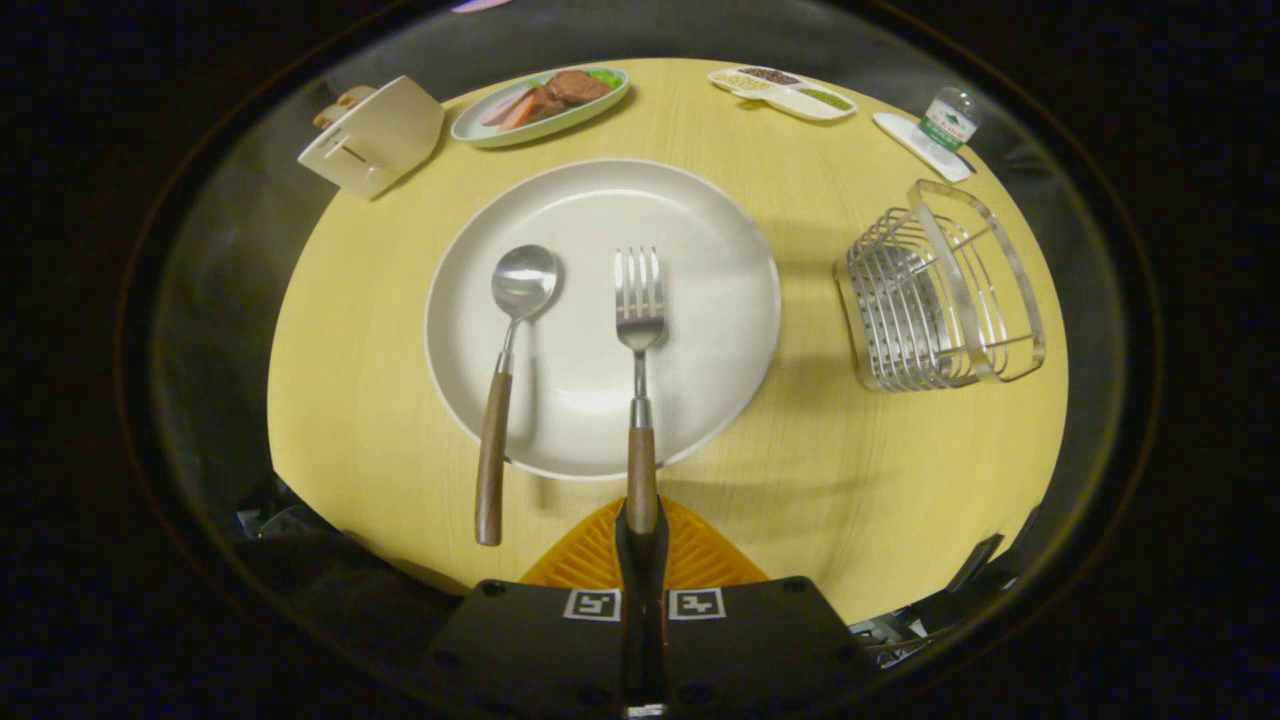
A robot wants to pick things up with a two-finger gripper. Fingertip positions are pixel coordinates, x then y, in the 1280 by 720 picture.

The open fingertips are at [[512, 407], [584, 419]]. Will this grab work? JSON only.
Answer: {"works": false, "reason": "finger_hits_object"}

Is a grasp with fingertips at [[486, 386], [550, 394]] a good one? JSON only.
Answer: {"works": true}

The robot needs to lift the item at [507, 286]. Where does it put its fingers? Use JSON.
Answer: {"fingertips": [[484, 387], [550, 369]]}

